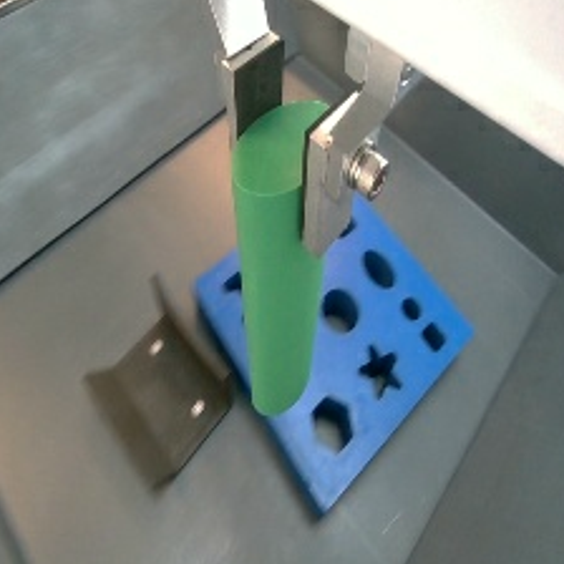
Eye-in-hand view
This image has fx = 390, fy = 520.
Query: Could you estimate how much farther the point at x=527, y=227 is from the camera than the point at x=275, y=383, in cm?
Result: 33.1
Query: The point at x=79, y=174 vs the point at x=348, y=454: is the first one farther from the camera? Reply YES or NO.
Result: YES
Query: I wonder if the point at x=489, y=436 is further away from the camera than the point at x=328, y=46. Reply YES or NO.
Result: NO
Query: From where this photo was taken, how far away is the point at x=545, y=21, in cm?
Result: 6.1
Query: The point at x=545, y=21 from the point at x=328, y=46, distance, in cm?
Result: 65.0
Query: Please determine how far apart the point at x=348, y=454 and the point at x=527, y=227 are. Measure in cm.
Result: 36.9
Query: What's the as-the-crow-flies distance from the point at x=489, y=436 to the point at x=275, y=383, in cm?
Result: 32.5
